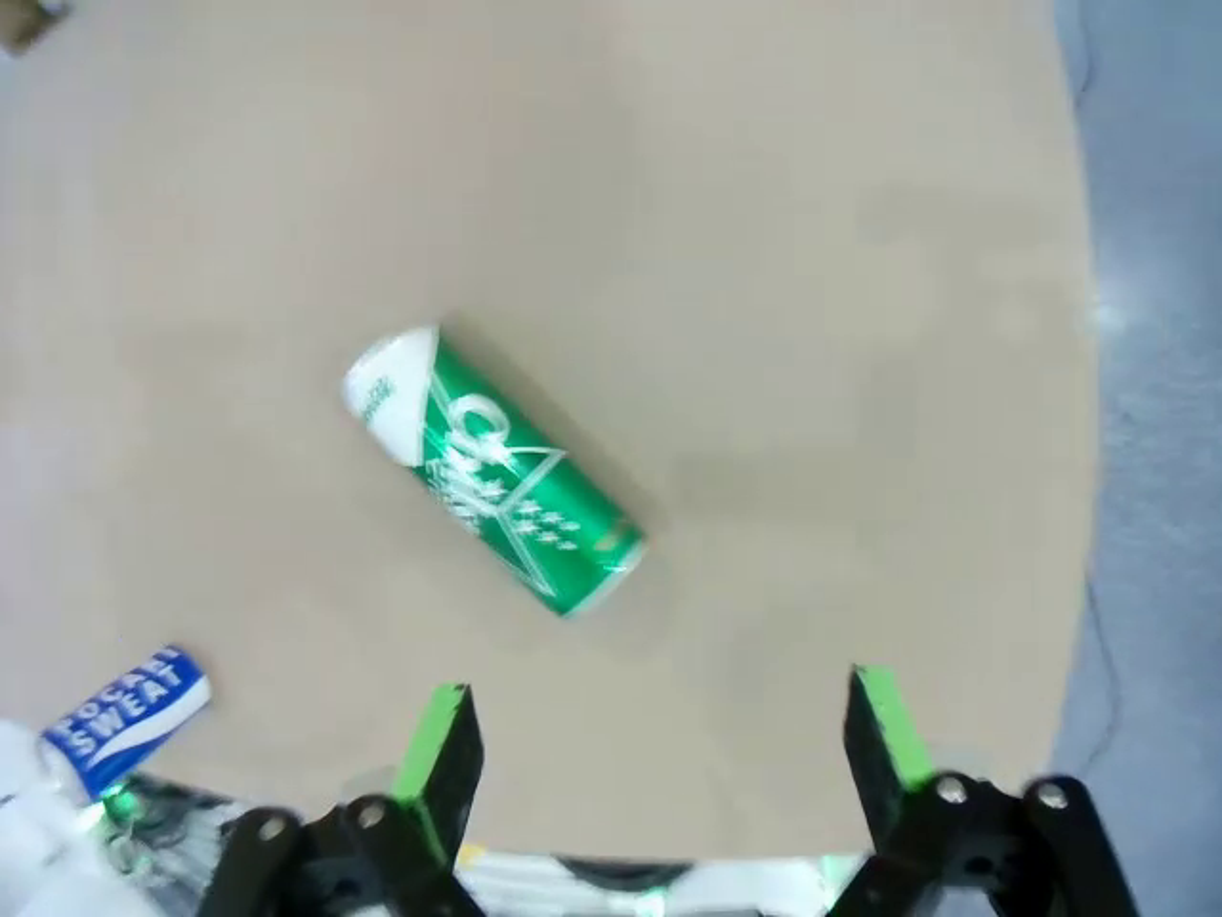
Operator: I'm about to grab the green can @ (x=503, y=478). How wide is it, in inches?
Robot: 1.8
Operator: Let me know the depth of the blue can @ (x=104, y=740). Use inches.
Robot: 11.5
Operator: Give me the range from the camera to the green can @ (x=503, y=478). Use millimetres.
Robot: 245
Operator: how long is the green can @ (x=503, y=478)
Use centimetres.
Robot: 12.6
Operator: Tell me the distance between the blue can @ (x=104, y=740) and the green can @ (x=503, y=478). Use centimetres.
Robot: 29.3
